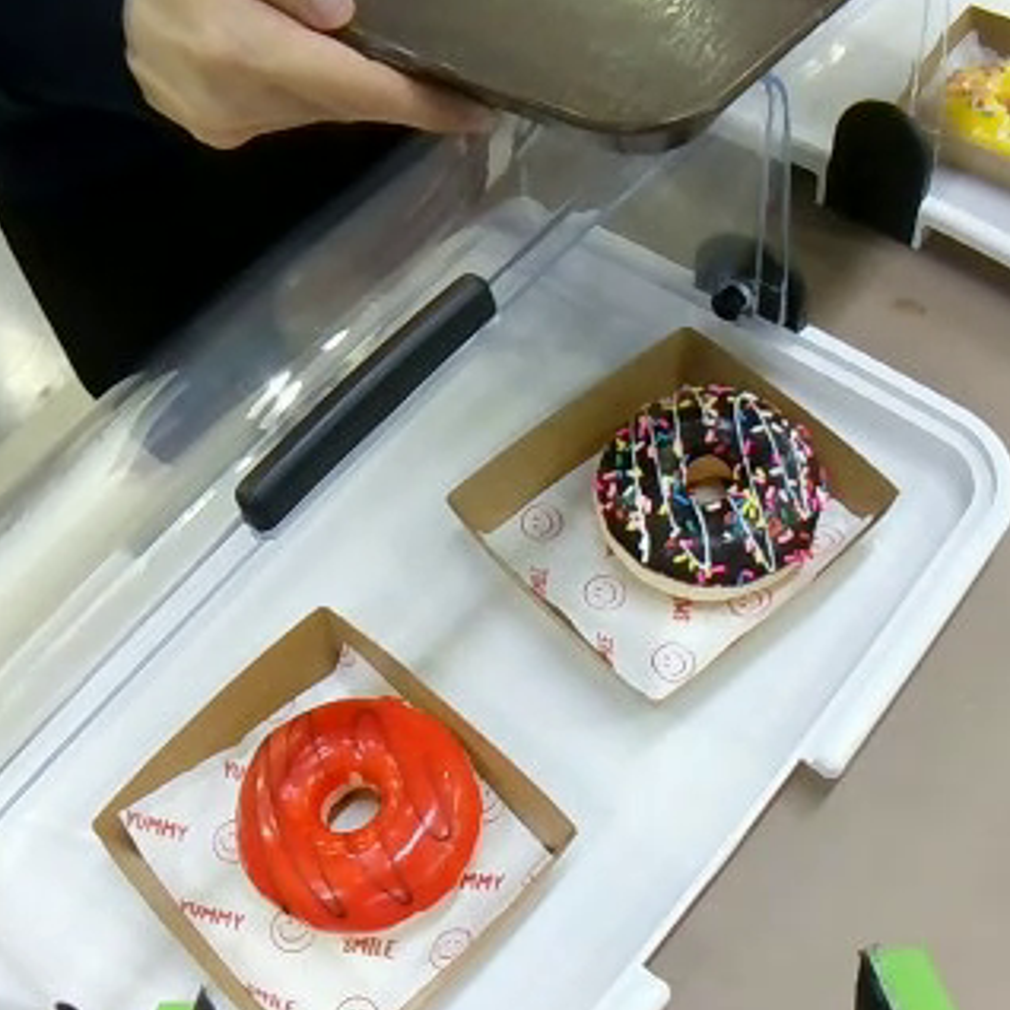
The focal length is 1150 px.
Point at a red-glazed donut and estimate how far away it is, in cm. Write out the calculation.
Location: (370, 878)
Opposite edges: (239, 816), (481, 816)
Size in the image = 481 - 239 = 242 px
Actual size ≈ 9.0 cm
Distance = focal length * actual size / size in the image = 1150 * 9.0 / 242 = 42.8 cm
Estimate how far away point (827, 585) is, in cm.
46.1
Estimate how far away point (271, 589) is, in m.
0.487
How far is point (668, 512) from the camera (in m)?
0.454
